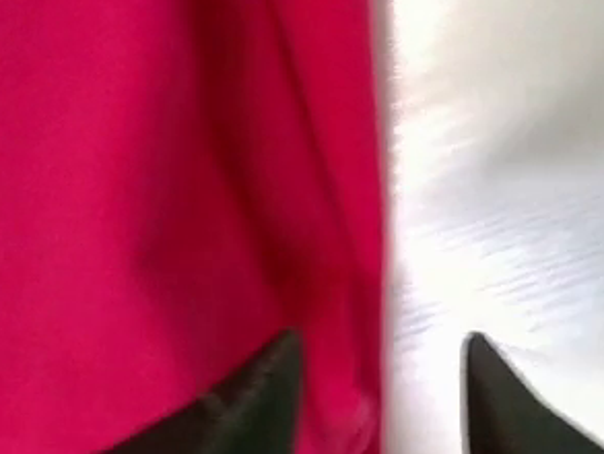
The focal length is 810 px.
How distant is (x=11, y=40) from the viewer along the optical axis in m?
0.183

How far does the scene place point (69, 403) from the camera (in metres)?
0.212

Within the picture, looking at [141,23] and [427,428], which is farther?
[427,428]

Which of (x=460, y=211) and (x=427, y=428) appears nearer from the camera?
(x=460, y=211)

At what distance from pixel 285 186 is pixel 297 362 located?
0.167 feet

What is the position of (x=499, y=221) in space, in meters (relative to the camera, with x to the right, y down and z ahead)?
(0.046, -0.001, 0.183)

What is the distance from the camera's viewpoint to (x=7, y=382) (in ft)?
0.716

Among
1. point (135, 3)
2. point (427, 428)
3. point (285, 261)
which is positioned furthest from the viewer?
point (427, 428)

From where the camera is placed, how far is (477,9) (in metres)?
0.165

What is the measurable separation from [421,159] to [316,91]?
2.8cm

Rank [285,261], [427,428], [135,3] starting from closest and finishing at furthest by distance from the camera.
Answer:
[135,3], [285,261], [427,428]

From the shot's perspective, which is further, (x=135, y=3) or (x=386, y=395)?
(x=386, y=395)

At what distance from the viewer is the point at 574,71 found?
0.164 metres

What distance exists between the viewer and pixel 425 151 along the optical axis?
0.595 feet

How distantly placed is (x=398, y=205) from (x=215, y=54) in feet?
0.174

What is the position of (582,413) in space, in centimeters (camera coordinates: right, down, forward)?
(7.1, 4.7, 19.7)

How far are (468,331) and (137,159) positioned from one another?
3.45 inches

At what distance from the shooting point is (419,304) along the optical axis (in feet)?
0.649

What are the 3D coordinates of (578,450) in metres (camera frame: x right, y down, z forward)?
(0.031, 0.025, 0.087)

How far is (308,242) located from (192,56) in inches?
1.91

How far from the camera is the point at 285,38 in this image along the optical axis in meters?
0.175

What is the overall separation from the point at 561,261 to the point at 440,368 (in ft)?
0.142

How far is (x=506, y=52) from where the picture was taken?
16.7 centimetres
